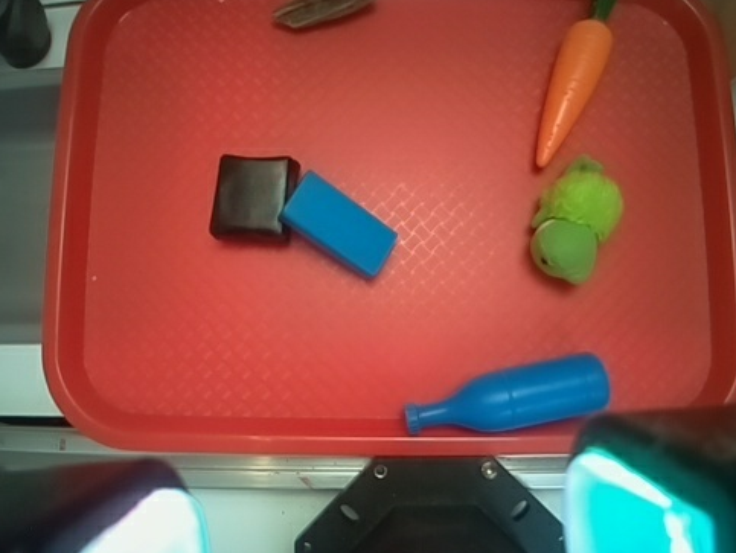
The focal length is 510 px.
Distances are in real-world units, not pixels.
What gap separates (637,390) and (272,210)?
0.809 ft

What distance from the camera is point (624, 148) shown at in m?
0.319

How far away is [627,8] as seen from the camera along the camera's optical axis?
0.332 meters

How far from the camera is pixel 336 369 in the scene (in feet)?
0.990

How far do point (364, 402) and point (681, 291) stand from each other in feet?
0.691

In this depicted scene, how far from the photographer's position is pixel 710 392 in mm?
288

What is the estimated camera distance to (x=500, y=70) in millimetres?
329

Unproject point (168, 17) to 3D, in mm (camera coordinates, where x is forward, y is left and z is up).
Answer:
(341, 133, 173)

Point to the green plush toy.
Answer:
(572, 220)

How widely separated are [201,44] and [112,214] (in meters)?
0.125

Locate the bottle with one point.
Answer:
(514, 396)

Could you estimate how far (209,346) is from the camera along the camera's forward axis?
0.306m

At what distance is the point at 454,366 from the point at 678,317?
0.145 meters

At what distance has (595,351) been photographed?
0.980 ft

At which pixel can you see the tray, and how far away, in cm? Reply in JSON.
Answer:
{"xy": [384, 383], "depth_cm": 30.0}

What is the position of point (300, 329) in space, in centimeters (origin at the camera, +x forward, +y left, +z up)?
(30.6, 4.1, -3.2)

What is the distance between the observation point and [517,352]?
0.985 feet
